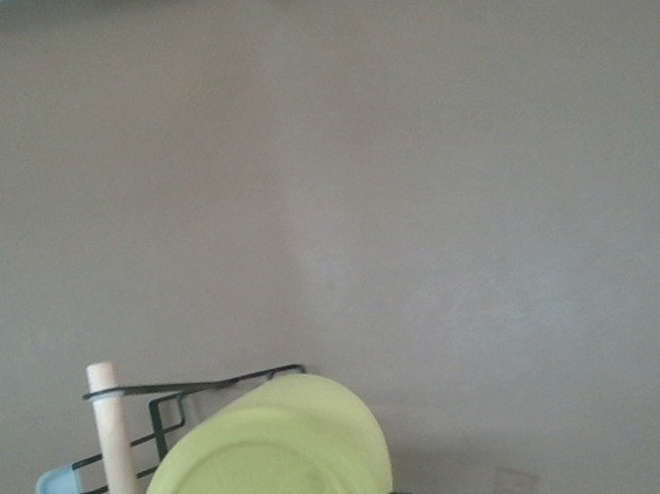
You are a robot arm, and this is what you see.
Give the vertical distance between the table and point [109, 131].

It's 0.000 metres up.

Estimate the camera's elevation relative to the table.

The camera is at 0.403 metres.

